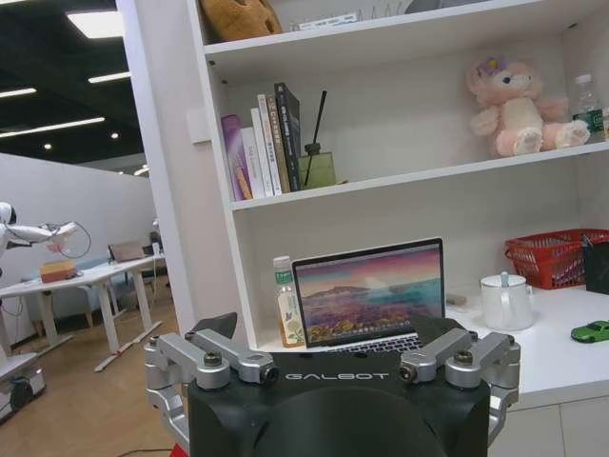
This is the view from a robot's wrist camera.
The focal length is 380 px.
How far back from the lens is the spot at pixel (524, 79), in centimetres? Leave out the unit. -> 93.8
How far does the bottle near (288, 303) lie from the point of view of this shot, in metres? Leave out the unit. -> 0.829
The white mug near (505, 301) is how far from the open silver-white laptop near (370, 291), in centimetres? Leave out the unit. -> 26.6
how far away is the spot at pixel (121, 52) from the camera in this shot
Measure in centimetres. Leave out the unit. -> 484.6
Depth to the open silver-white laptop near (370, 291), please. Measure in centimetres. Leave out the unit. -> 75.4
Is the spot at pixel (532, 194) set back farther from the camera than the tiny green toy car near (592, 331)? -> Yep
